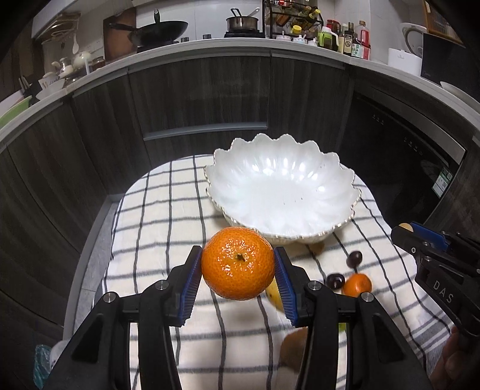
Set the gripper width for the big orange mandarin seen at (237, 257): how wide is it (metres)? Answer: 0.042 metres
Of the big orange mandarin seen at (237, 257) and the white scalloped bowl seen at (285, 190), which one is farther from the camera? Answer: The white scalloped bowl
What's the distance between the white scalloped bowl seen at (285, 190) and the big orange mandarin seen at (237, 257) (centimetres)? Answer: 29.5 centimetres
